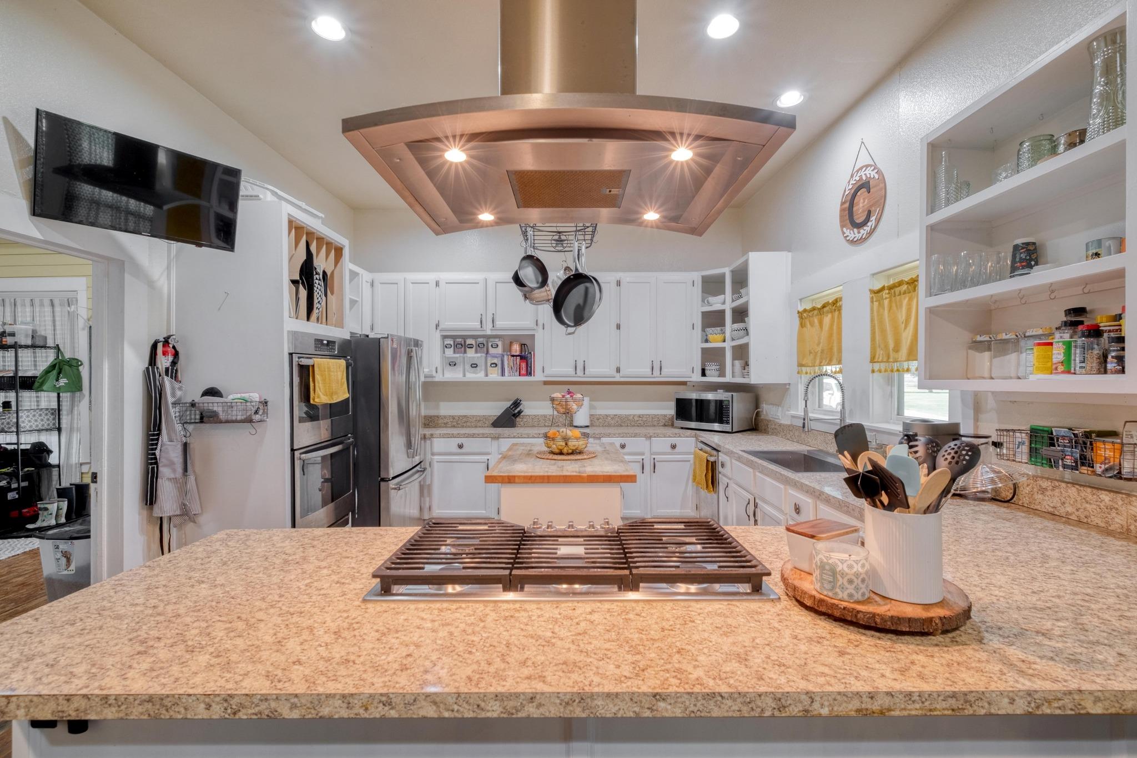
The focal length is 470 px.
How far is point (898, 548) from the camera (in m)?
0.94
